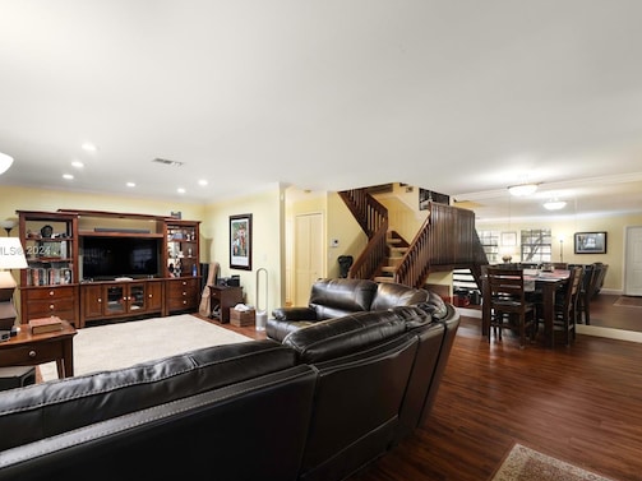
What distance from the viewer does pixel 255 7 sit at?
5.03 feet

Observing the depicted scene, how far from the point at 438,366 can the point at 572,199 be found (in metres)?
4.94

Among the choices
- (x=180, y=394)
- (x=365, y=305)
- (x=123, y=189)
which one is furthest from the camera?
(x=123, y=189)

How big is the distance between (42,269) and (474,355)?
20.9ft

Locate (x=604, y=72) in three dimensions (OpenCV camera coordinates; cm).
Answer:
(171, -102, 223)

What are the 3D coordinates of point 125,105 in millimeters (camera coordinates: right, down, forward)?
(-1488, -1023, 2482)

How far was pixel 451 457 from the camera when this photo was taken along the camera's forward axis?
2.12m

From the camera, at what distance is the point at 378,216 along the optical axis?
24.9ft

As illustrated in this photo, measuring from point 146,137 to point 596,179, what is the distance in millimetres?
5841

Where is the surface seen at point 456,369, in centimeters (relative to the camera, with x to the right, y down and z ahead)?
(142, 137, 365)

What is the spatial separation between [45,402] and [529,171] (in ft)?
17.6

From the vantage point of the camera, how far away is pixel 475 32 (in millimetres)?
1788

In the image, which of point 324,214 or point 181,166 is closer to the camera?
point 181,166

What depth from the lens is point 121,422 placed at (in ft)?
2.71

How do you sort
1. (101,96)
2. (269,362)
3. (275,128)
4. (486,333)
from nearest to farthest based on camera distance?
(269,362) → (101,96) → (275,128) → (486,333)

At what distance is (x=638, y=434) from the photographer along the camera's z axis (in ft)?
8.20

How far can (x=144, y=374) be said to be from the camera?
3.52 ft

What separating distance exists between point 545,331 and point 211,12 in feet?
17.0

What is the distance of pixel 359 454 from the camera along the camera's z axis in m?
1.82

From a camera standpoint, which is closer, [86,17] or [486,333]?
[86,17]

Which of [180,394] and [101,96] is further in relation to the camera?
[101,96]

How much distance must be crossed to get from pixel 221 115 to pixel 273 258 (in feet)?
10.8

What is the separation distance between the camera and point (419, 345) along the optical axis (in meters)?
1.93
